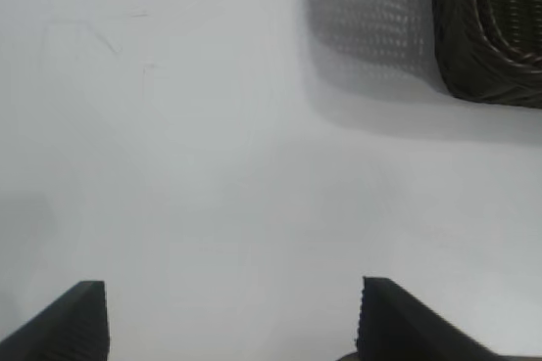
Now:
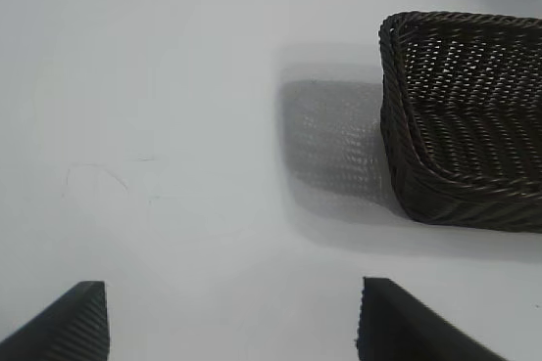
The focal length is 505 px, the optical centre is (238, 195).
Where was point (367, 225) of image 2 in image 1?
[400, 104]
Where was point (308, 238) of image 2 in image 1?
[330, 119]
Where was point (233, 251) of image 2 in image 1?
[243, 135]
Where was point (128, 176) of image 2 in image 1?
[117, 36]
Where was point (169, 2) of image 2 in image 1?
out of view
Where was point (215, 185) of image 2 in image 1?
[222, 50]
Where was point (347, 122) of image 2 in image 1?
out of view
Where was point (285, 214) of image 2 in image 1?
[305, 89]
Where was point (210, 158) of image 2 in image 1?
[216, 14]
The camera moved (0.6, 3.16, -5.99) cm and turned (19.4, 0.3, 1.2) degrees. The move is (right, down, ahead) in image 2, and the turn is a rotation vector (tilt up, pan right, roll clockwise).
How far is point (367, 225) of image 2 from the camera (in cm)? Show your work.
Match in image 1: (400, 104)
Lens distortion: small
With the camera's turn undone = (400, 104) rotated by (-19.4, -0.3, -1.2) degrees = (396, 273)
Shift in y = 273 - 225 = 48 px
Pixels from centre = 273 - 195 = 78 px
Depth = (focal length * move down - pixels from centre * move ahead) / shift = (505 * 3.16 - 78 * (-5.99)) / 48 = (1595.8 - (-467.22)) / 48 = 2063.02 / 48 = 43.0 cm
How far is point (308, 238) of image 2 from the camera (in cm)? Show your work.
Match in image 1: (330, 119)
Lens distortion: small
With the camera's turn undone = (330, 119) rotated by (-19.4, -0.3, -1.2) degrees = (328, 290)
Shift in y = 290 - 238 = 52 px
Pixels from centre = 290 - 195 = 95 px
Depth = (focal length * move down - pixels from centre * move ahead) / shift = (505 * 3.16 - 95 * (-5.99)) / 52 = (1595.8 - (-569.05)) / 52 = 2164.85 / 52 = 41.6 cm
